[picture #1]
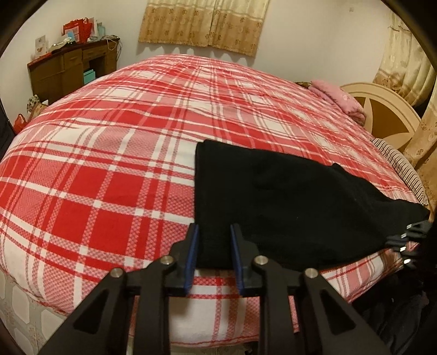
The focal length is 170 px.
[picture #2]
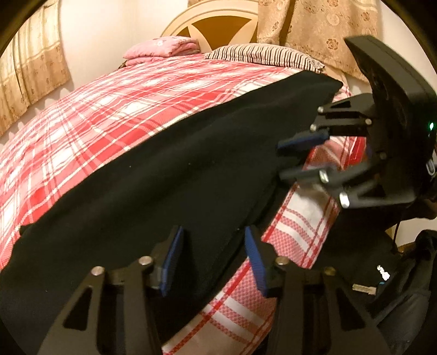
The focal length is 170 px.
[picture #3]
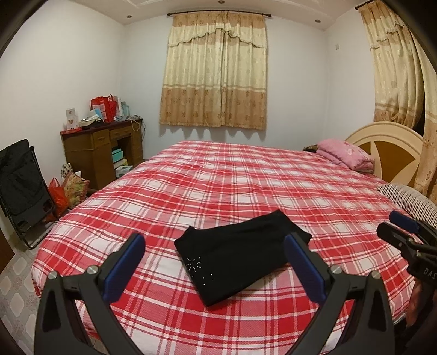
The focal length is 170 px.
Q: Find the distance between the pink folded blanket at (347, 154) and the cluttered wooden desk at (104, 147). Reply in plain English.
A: Close to 2384 millimeters.
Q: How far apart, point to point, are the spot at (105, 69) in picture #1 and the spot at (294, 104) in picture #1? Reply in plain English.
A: That's roughly 2124 millimeters.
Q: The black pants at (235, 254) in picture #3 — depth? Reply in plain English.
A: Close to 319 millimeters.
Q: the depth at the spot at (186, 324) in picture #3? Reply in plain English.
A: The camera is 193 millimeters from the spot at (186, 324) in picture #3.
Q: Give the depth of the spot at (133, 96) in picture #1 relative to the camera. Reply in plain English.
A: 252 millimeters or so.
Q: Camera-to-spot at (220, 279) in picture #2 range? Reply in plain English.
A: The camera is 108 millimeters from the spot at (220, 279) in picture #2.
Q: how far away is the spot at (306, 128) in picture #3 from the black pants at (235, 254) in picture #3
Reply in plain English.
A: The distance is about 2442 millimeters.
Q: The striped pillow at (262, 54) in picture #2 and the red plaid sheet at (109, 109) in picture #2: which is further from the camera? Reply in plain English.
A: The striped pillow lies farther out.
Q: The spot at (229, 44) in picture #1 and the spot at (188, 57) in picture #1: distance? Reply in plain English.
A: About 1121 millimeters.
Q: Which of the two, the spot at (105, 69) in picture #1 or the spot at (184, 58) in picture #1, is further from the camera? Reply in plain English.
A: That's the spot at (105, 69) in picture #1.
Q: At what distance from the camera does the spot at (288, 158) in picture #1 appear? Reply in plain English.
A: It's 197 millimeters away.
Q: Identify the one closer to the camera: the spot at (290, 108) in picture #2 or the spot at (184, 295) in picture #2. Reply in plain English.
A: the spot at (184, 295) in picture #2
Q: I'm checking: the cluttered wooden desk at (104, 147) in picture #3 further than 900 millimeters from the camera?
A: yes
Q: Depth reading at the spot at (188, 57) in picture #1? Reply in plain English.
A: Somewhere near 900 millimeters.
